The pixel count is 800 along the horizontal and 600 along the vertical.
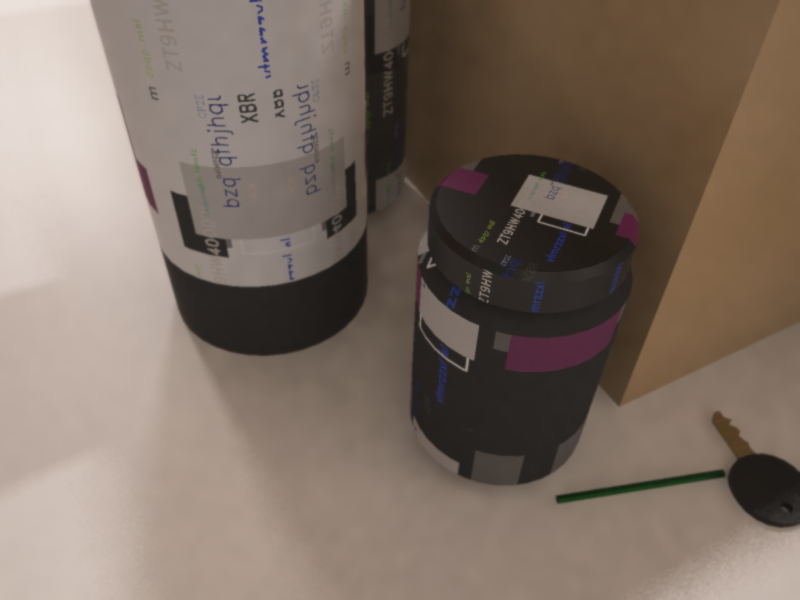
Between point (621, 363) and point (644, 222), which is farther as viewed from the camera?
point (621, 363)

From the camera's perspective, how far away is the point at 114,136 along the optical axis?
41.3cm

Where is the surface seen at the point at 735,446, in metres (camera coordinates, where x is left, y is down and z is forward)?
(-0.126, 0.055, 0.259)

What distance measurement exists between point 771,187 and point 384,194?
184 millimetres

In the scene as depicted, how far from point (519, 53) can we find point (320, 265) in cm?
11.1

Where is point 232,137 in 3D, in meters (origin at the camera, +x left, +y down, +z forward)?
(0.053, -0.051, 0.218)

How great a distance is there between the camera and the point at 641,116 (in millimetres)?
216

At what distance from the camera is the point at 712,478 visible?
250 millimetres

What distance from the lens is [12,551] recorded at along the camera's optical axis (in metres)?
0.227

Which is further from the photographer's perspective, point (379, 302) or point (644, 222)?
point (379, 302)

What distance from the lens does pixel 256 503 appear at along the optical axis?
241 mm

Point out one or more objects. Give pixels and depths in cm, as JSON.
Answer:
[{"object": "jar", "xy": [516, 313], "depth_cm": 18.9}]

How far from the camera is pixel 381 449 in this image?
0.258 m

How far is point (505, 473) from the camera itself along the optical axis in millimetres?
236

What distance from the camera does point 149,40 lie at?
0.654 feet

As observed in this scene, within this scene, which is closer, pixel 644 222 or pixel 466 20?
pixel 644 222

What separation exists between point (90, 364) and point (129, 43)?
14.0cm

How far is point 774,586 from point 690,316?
0.305 ft
